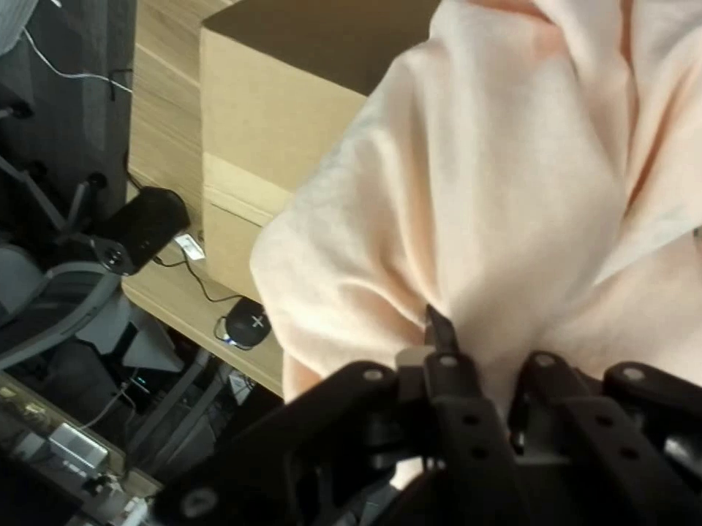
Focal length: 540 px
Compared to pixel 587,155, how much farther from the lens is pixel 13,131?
2.40 meters.
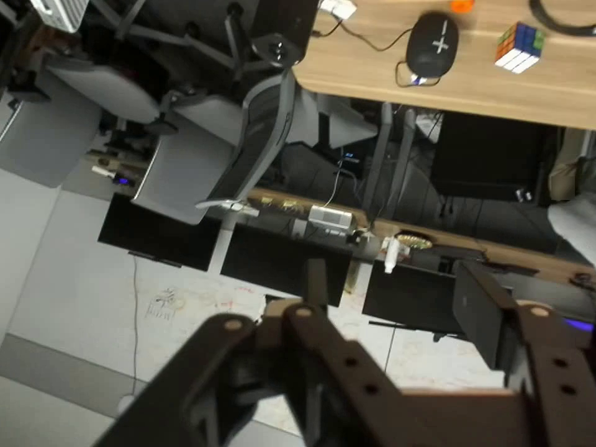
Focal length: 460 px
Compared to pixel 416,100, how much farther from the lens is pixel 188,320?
2.15 meters.
